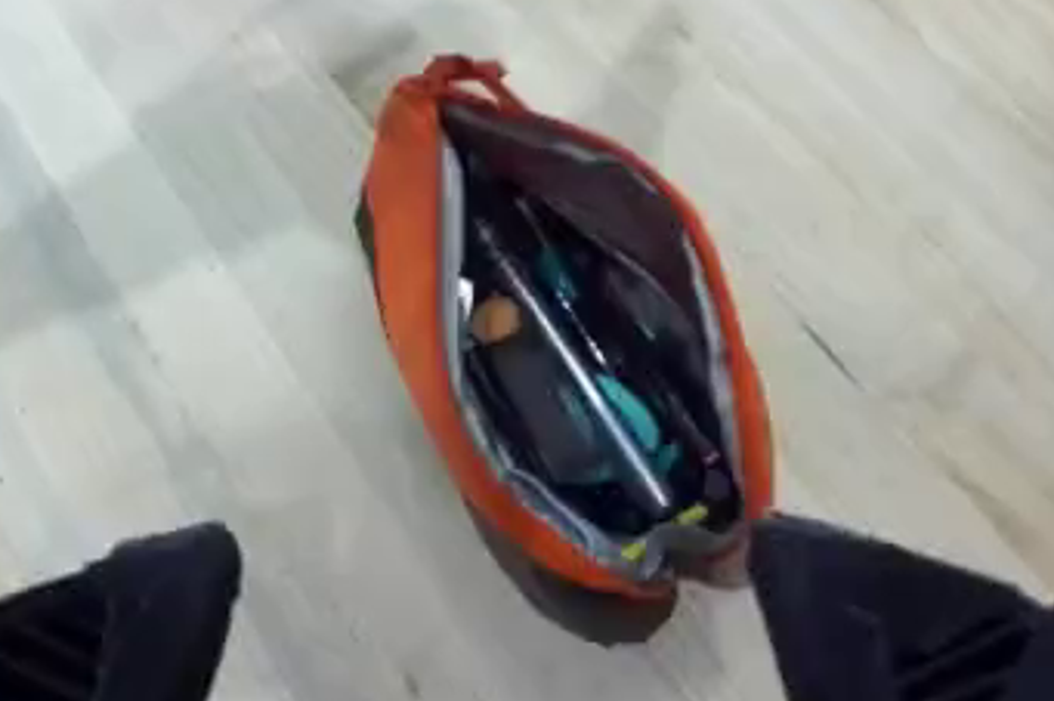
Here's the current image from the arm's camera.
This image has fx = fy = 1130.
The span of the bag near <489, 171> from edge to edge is 10.7 cm.
